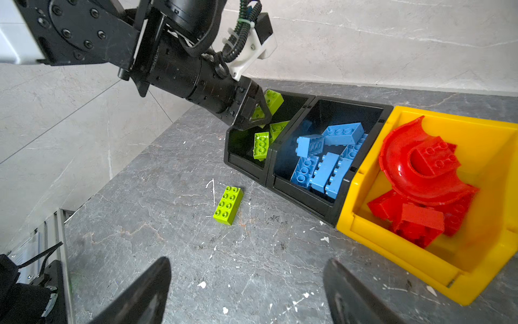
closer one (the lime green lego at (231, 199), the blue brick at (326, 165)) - the blue brick
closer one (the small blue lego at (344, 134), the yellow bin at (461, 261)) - the yellow bin
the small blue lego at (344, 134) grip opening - 39 millimeters
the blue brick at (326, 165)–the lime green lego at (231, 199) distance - 175 millimeters
